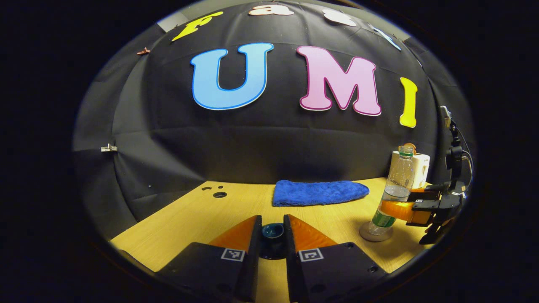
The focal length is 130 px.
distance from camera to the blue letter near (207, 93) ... 40 centimeters
